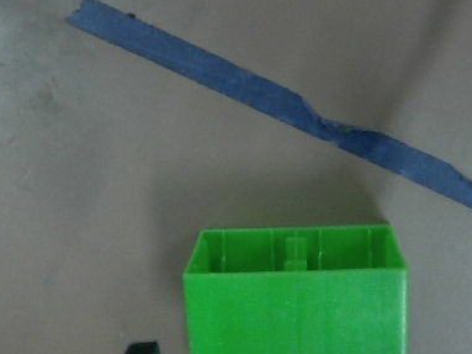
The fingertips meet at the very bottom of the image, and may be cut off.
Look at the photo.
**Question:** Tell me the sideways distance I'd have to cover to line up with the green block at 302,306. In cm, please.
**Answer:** left: 0.8

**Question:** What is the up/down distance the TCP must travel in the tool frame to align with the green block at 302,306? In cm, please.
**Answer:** up: 1.2

